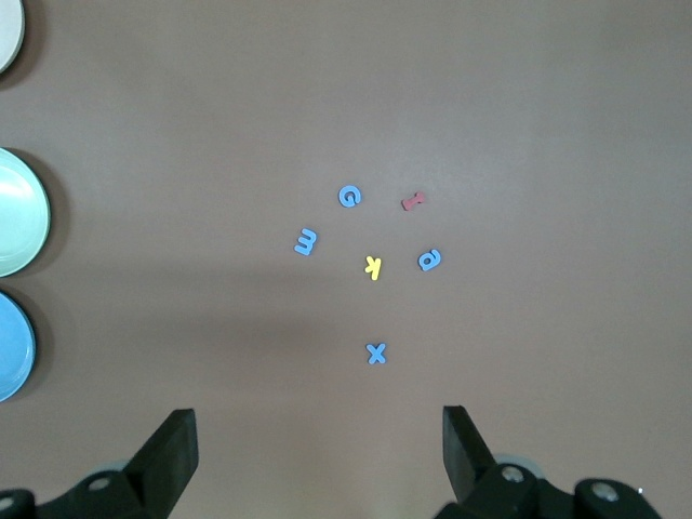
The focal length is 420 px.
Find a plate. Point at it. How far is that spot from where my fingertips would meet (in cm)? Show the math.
Where the fingertips would meet: at (321, 413), depth: about 16.4 cm
Plate: at (25, 210), depth: about 62.6 cm
Forward = object depth - fingertip depth = 62.6 - 16.4 = 46.2 cm
Right of the fingertips: about -47.8 cm
Down from the fingertips: about -13.7 cm
Total distance = sqrt(forward^2 + right^2 + down^2) = sqrt(46.2^2 + (-47.8)^2 + (-13.7)^2) = 67.9 cm
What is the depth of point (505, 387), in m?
0.657
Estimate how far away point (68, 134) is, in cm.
62.5
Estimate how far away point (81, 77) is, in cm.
61.5
